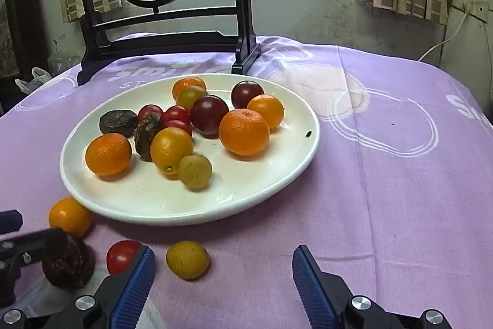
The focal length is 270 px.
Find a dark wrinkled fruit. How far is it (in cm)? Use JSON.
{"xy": [149, 125], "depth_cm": 23.5}
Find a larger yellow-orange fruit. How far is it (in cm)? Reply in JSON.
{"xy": [243, 129], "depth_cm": 22.6}
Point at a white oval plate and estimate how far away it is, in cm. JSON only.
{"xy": [144, 196], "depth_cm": 21.8}
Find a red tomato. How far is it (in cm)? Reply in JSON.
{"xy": [120, 255], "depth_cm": 15.9}
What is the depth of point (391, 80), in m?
0.349
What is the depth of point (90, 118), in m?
0.282
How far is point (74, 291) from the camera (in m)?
0.163
